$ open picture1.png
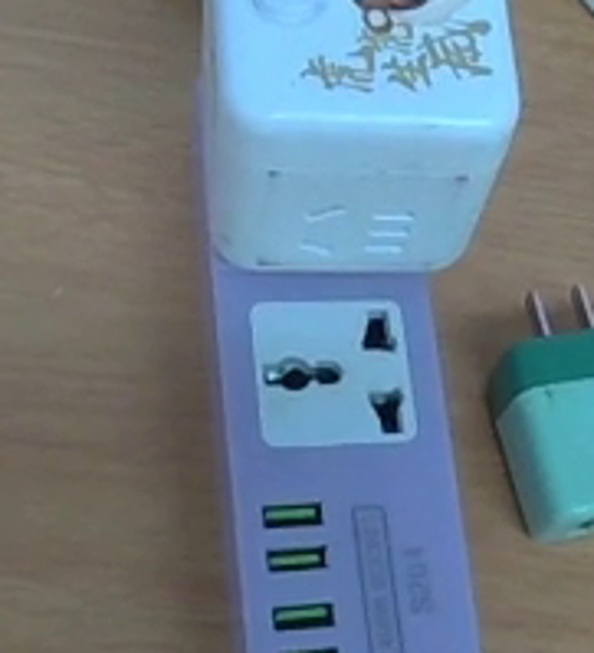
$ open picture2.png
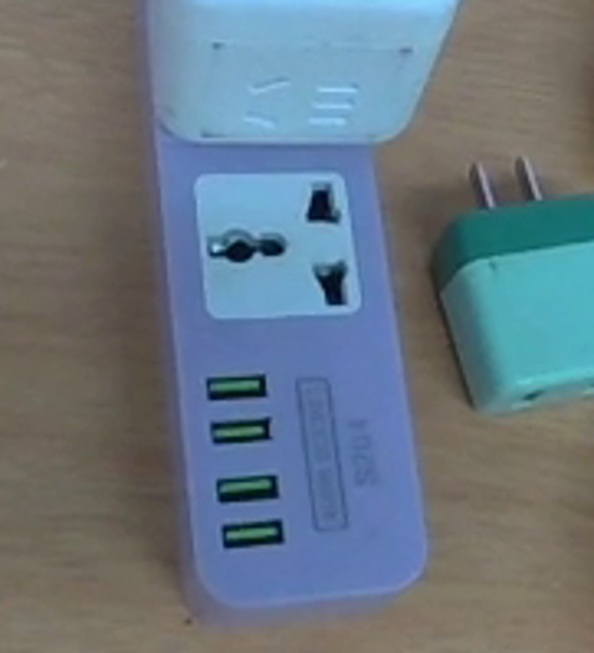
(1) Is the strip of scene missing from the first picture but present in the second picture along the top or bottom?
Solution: Bottom
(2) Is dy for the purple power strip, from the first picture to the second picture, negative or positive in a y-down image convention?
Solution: Negative
